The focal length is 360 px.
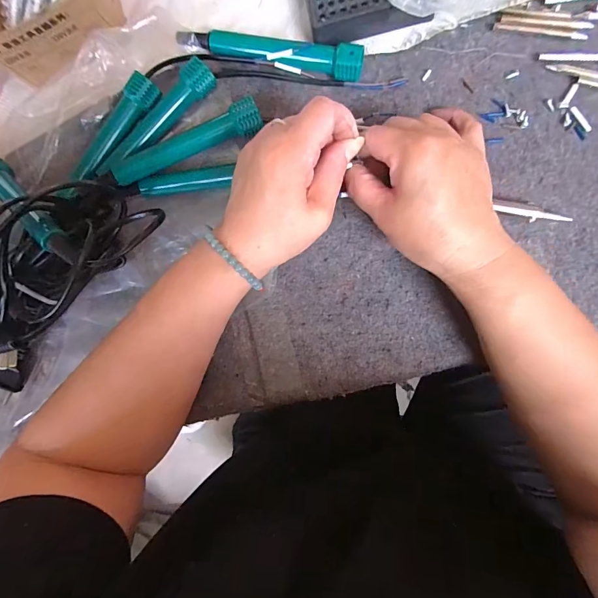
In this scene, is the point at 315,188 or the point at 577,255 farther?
the point at 577,255

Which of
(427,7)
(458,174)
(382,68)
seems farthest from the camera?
(382,68)

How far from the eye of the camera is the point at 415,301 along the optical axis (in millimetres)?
269

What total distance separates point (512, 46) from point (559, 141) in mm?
79

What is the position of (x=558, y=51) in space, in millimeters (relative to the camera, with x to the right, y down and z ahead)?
(186, -177, 260)

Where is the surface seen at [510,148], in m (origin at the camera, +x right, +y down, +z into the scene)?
(0.153, -0.109, 0.263)

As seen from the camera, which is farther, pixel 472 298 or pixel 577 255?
pixel 577 255

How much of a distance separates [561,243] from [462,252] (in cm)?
10.4

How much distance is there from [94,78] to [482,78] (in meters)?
0.293

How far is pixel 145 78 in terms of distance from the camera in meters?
0.278

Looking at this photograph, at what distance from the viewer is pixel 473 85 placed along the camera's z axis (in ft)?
0.879

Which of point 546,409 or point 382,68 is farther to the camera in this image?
point 382,68

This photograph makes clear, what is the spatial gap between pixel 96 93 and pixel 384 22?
22.4 cm

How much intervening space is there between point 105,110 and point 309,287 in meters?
0.219

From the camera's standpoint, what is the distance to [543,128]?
26.0 cm

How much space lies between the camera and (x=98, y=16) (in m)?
0.274

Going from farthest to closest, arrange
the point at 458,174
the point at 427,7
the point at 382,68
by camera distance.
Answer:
the point at 382,68 > the point at 427,7 > the point at 458,174

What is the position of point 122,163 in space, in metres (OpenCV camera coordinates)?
(-0.134, -0.103, 0.275)

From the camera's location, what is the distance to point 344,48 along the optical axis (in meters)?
0.259

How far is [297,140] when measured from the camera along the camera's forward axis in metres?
0.199

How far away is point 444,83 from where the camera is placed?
10.66 inches

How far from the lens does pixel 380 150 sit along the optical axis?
0.732 ft

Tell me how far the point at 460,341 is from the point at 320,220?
137mm
